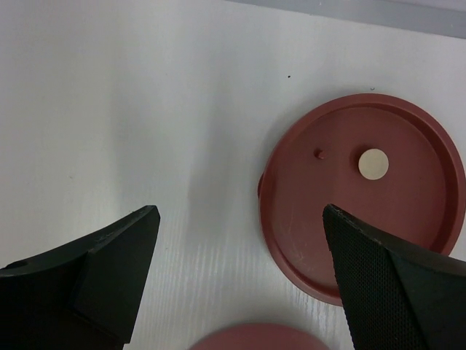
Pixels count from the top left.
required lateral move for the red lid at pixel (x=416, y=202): right
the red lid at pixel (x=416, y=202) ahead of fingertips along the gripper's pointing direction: 34 mm
